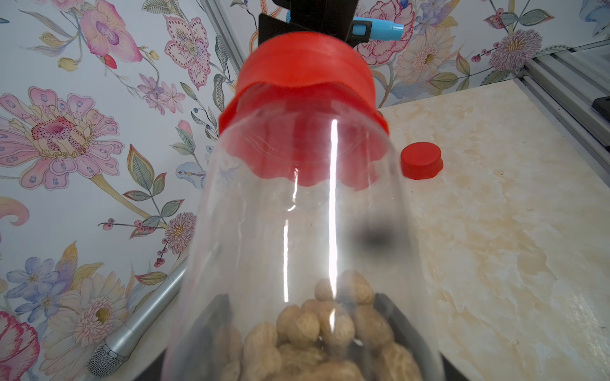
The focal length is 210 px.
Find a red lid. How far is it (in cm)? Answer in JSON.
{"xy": [420, 155], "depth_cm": 38.9}
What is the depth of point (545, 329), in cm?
21.1
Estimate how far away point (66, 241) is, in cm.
32.2
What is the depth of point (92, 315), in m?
0.341
